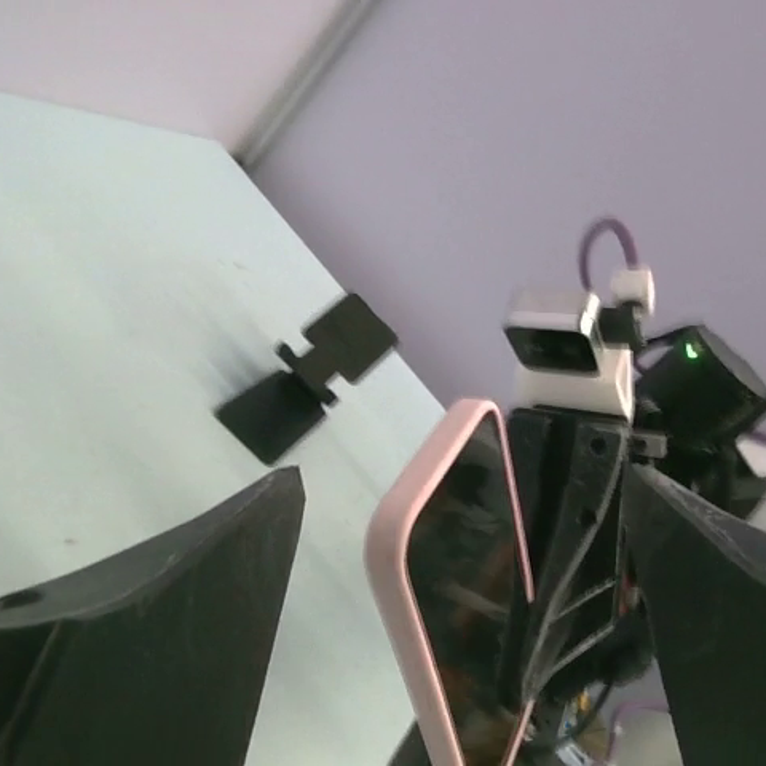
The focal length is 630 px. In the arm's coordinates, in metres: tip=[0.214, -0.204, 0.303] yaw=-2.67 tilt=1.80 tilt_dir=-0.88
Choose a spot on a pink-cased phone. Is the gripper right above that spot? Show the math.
Pink-cased phone: at (390, 533)
Spot straight below the gripper: (394, 520)
Offset right in the picture ~ 0.000 m
Offset up in the picture ~ -0.001 m
Picture right, in the arm's axes = (cos(yaw), sin(yaw)) = (cos(-2.67), sin(-2.67)) = (-0.891, -0.454)
Picture up, in the arm's axes = (-sin(yaw), cos(yaw)) = (0.454, -0.891)
Move = offset right * picture right + offset up * picture up = 0.000 * (-0.891, -0.454) + (-0.001) * (0.454, -0.891) = (0.000, 0.001) m
Target = tip + move = (0.214, -0.204) + (0.000, 0.001) = (0.214, -0.203) m
Distance to move = sqrt(0.000**2 + 0.001**2) = 0.001 m
Lined up (within 0.02 m)? 0.001 < 0.02, so yes
